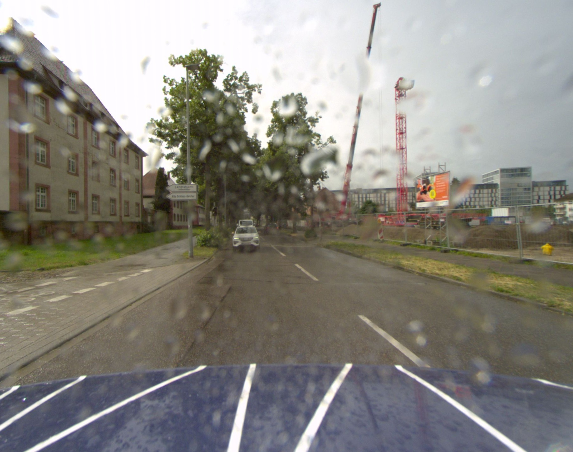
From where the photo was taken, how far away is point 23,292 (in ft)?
21.1

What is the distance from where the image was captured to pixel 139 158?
37445 mm

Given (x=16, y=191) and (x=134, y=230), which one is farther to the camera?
(x=134, y=230)

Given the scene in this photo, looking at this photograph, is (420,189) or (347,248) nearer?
(347,248)

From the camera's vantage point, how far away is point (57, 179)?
2000 centimetres

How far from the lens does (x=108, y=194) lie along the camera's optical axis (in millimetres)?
28302

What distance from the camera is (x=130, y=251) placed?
14.7 metres

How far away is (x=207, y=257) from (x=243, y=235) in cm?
321

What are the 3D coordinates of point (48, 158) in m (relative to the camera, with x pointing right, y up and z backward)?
(-17.72, 5.00, -19.00)

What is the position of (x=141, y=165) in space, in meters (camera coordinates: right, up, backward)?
(-20.79, 8.54, -37.92)

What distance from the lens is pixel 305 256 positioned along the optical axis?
14.2 metres

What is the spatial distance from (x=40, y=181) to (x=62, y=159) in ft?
10.4

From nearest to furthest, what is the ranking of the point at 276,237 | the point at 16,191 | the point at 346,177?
the point at 16,191
the point at 276,237
the point at 346,177

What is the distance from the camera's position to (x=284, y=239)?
2674 centimetres

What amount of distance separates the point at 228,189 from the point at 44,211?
23682 millimetres

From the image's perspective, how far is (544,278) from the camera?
870 cm

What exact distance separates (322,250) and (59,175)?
20.9 metres

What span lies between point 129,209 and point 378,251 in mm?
31215

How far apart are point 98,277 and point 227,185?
3164 cm

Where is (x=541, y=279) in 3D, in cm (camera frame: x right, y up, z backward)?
(679, -143, -860)

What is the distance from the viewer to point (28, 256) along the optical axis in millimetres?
11021

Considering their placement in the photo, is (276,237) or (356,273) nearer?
(356,273)

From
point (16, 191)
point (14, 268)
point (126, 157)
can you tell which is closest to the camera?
point (14, 268)
